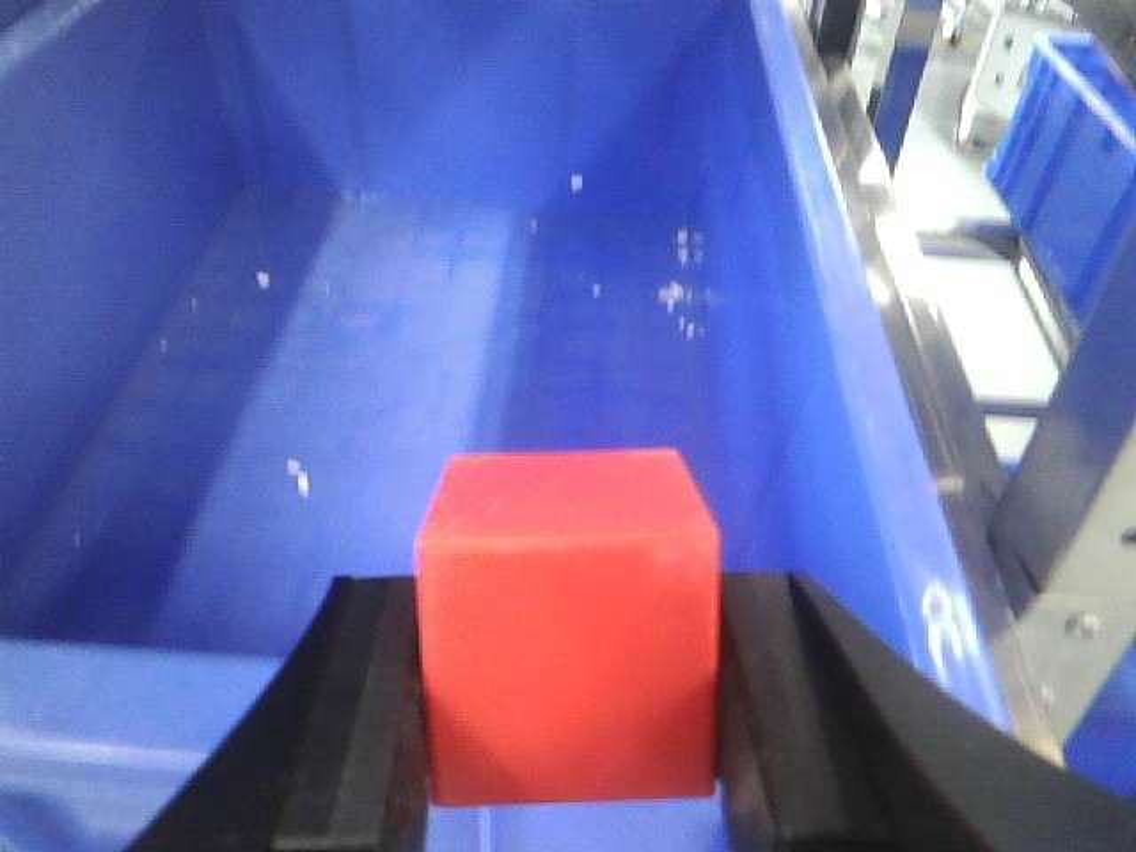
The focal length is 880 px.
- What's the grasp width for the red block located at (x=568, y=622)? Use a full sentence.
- The real-world width of the red block located at (x=568, y=622) is close to 3.4cm.
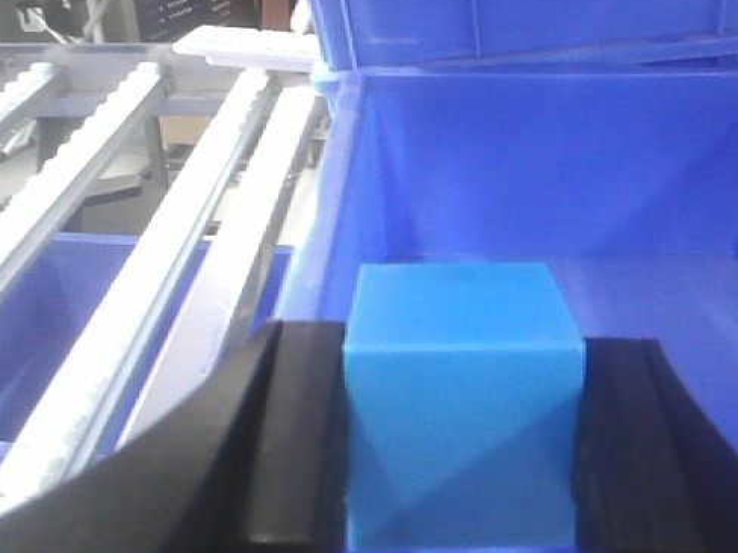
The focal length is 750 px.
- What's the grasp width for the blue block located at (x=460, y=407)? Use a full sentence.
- The real-world width of the blue block located at (x=460, y=407) is close to 3.2cm.
